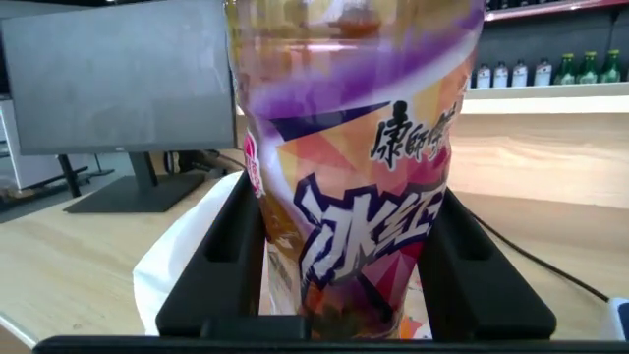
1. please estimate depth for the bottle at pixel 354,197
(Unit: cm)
7.7 centimeters.
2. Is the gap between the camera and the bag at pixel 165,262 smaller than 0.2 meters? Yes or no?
No.
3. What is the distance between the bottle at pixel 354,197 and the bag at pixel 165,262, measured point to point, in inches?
9.6 inches.
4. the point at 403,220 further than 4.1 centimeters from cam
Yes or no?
Yes.
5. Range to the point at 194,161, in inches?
32.2 inches.
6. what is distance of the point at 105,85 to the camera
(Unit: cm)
64.9 centimeters.
